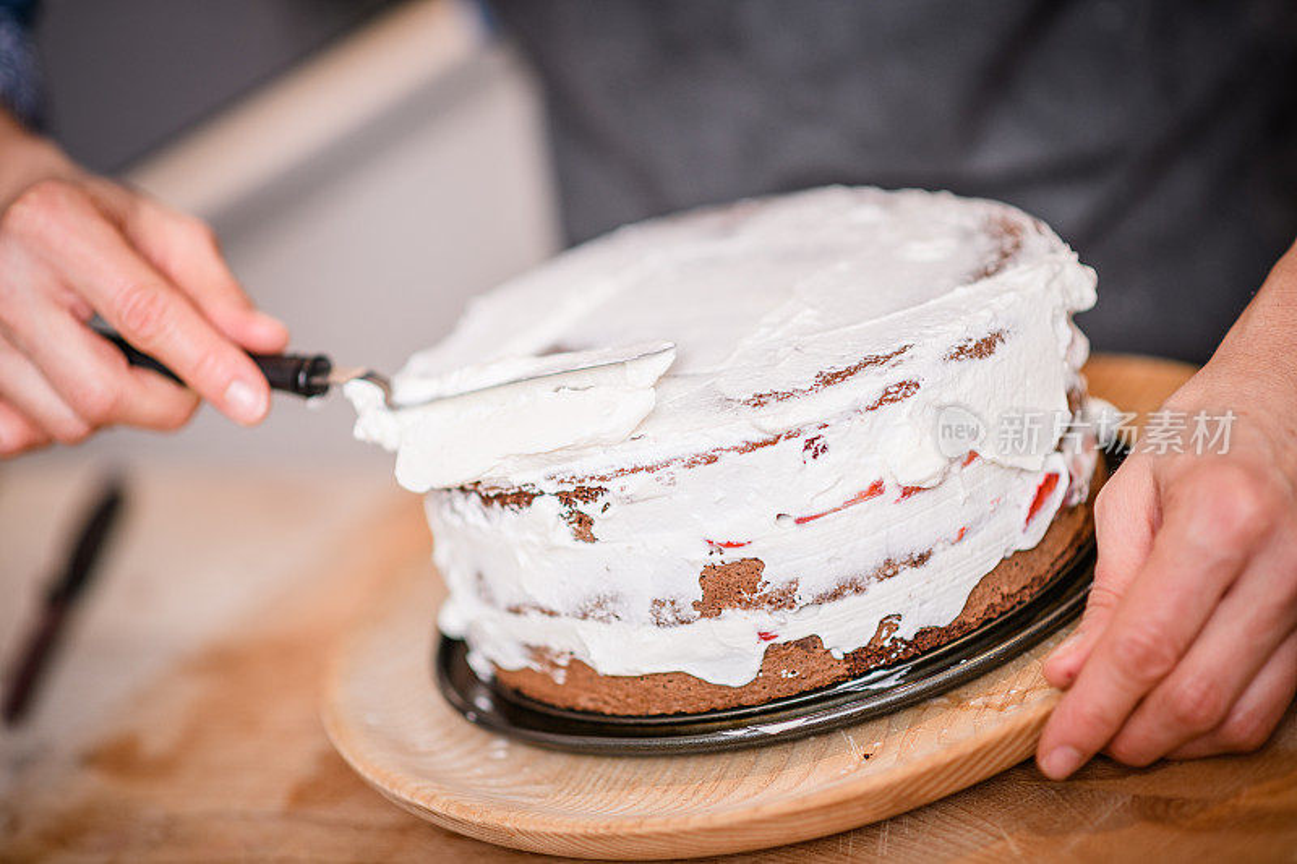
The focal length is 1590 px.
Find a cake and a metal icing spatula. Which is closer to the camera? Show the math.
Cake: at (751, 446), depth ≈ 52.3 cm
Metal icing spatula: at (329, 376), depth ≈ 62.4 cm
Compare the depths: 52.3 < 62.4
Closer to the camera: cake
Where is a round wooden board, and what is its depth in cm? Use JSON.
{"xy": [673, 787], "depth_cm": 55.5}
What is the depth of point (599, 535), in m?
0.548
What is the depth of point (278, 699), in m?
0.763
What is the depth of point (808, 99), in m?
0.824
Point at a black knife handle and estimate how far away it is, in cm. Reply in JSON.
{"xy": [268, 363], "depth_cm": 63.6}
